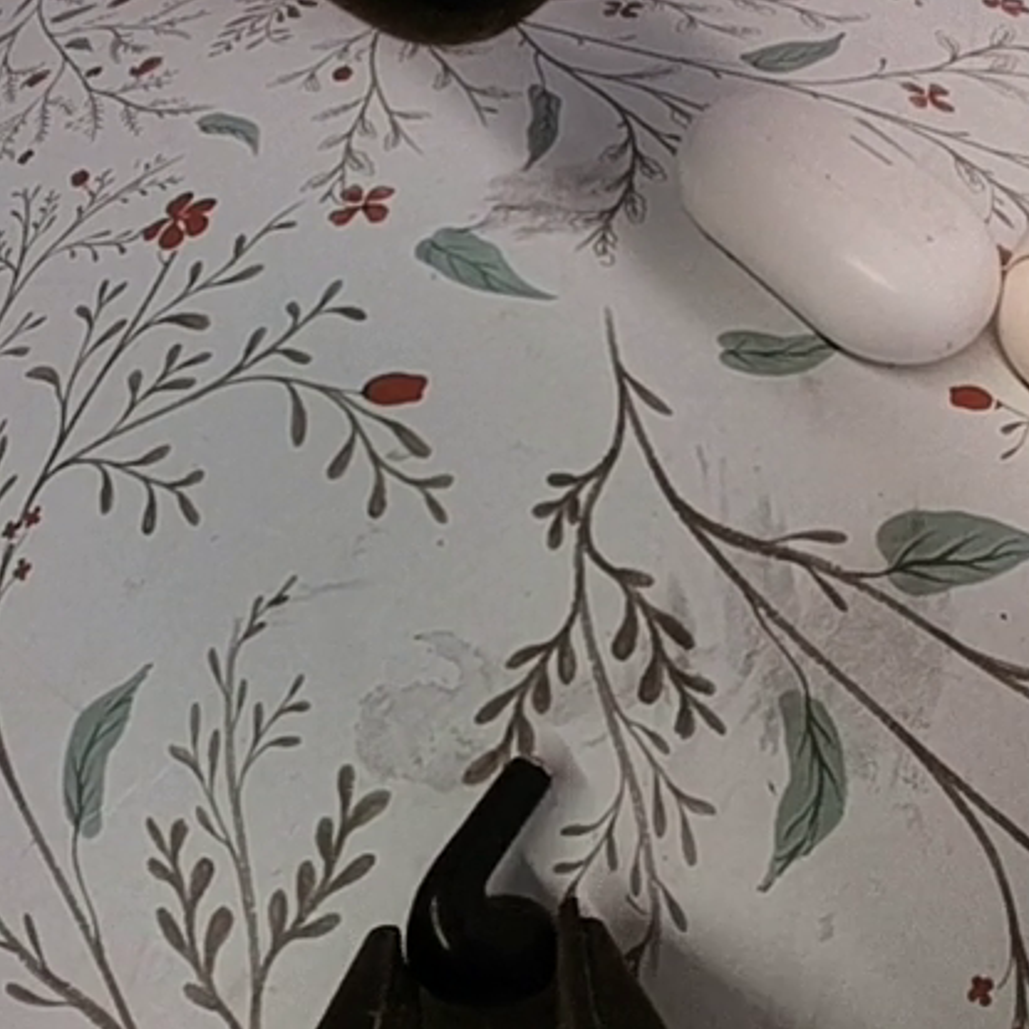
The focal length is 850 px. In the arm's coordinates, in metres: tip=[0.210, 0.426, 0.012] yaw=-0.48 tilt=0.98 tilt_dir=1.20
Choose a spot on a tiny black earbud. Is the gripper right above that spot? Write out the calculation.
Tiny black earbud: pixel (479, 950)
Going straight down, the gripper lands at: (485, 956)
Offset right in the picture ≈ -0.001 m
Offset up in the picture ≈ 0.000 m
Picture right, in the arm's axes = (cos(yaw), sin(yaw)) = (cos(-0.48), sin(-0.48)) = (0.887, -0.462)
Picture up, in the arm's axes = (-sin(yaw), cos(yaw)) = (0.462, 0.887)
Move = offset right · picture right + offset up · picture up = -0.001 · (0.887, -0.462) + 0.000 · (0.462, 0.887) = (-0.001, 0.000) m
Target = tip + move = (0.210, 0.426) + (-0.001, 0.000) = (0.209, 0.426) m
Distance to move = √((-0.001)² + 0.000²) = 0.001 m
Lined up (within 0.02 m)? 0.001 < 0.02, so yes
